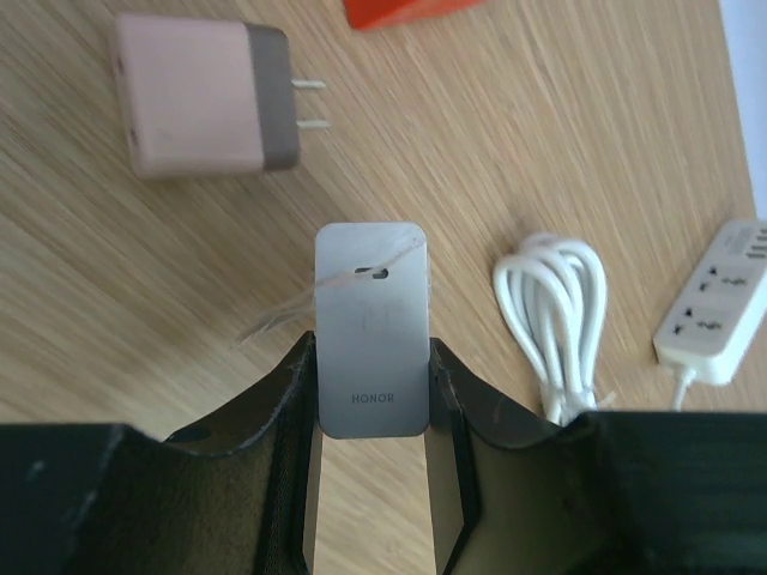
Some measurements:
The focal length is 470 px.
Moving sideways, through which edge could the power strip at (719, 300) leave the frame after the shorter trip: right or left?
right

Would a rightward swipe starting at the grey plug at (372, 328), as seen by the camera, head toward the power strip at (719, 300)?
yes

For someone standing opposite the camera and facing it, is the grey plug at (372, 328) to their left or right of the pink charger at (198, 96)?
left

A robot ignoring depth compares the image sizes of the grey plug at (372, 328) and the power strip at (719, 300). Would it overestimate or underestimate the true size of the power strip at (719, 300) relative to the grey plug at (372, 328)?
underestimate

